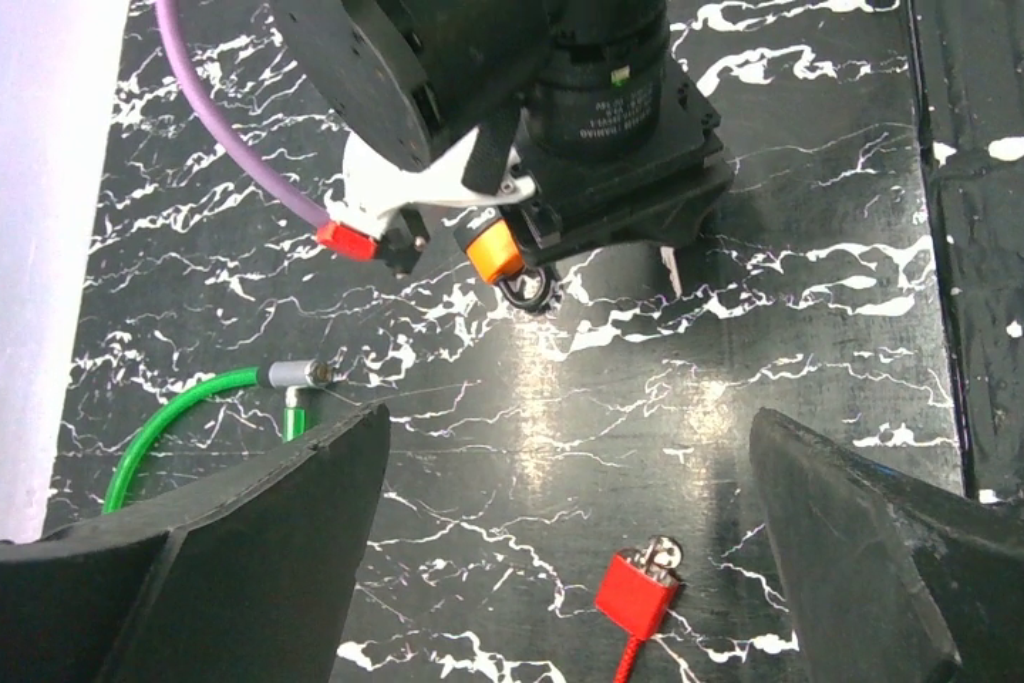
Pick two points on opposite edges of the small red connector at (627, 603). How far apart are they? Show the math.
Physical size ≈ 3.4 cm
Edge pixels: (599, 590), (662, 620)
Size in pixels = √((662 − 599)² + (620 − 590)²) = 70 px
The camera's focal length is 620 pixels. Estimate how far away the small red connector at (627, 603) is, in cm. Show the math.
Depth = focal length × physical size / size in pixels = 620 × 3.4 / 70 = 30.1 cm
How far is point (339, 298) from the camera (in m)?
0.447
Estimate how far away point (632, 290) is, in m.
0.358
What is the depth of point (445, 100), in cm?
15.0
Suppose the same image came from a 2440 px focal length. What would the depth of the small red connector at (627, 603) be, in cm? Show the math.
Depth = focal length × physical size / size in pixels = 2440 × 3.4 / 70 = 118.5 cm
